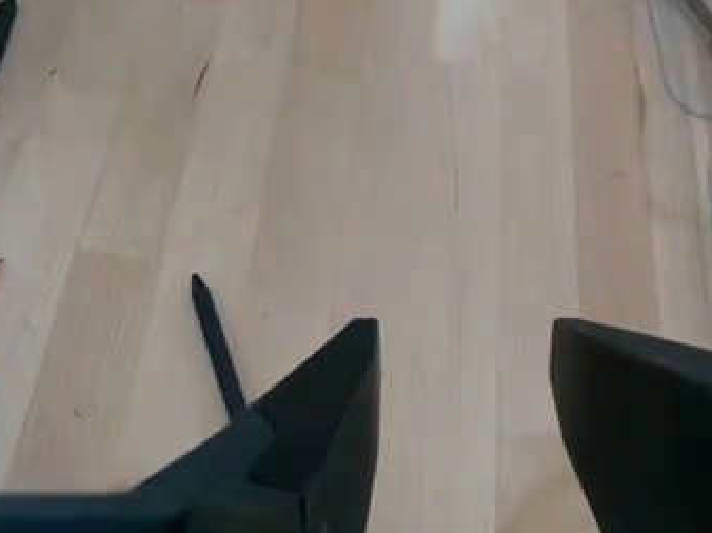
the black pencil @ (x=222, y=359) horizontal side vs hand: left
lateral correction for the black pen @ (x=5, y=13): left
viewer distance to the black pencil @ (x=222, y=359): 35 cm
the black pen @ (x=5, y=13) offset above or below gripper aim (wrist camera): 4 cm up
